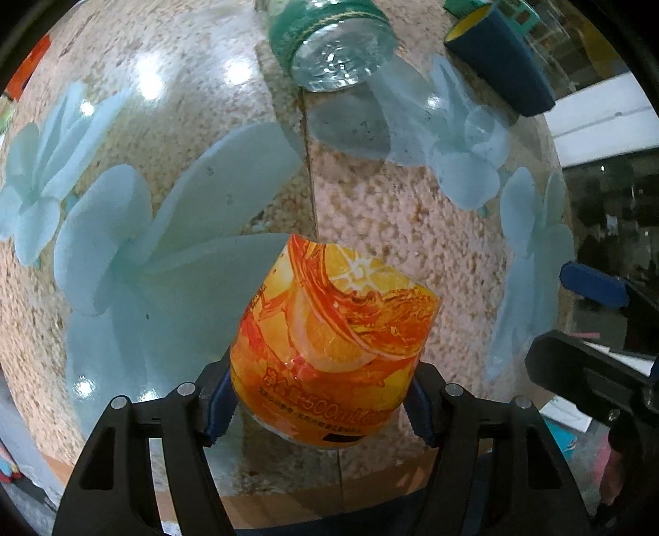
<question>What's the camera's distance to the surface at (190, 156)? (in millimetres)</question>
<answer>113 mm from the camera.</answer>
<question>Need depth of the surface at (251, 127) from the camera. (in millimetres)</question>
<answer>About 119 mm from the camera.</answer>
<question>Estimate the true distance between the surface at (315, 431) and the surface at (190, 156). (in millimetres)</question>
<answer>The distance is about 139 mm.</answer>
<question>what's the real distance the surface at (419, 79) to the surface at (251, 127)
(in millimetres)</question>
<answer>~136 mm</answer>
